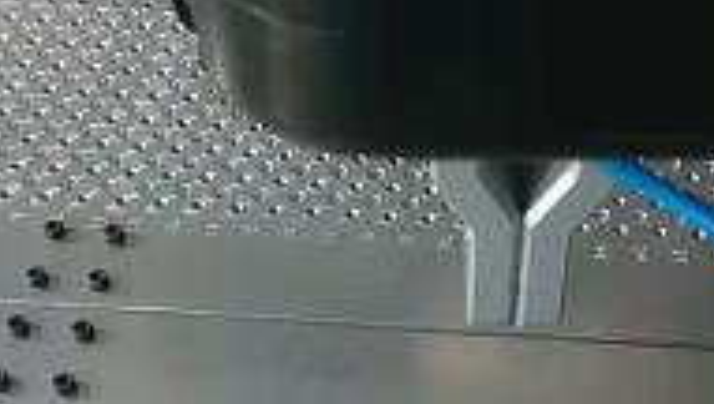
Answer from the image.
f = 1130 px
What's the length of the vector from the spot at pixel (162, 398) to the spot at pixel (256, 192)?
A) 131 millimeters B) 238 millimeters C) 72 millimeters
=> A
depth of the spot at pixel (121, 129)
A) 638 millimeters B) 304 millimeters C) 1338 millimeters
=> A
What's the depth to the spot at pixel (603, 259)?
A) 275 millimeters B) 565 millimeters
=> B
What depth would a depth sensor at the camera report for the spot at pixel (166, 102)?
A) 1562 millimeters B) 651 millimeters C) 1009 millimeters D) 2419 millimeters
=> B
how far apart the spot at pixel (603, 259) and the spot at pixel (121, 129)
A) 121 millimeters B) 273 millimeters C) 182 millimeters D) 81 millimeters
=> B
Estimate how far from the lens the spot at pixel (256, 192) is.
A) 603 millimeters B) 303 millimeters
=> A
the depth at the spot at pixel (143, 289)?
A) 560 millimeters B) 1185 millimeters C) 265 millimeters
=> A
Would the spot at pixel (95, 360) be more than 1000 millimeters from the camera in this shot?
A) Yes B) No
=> B
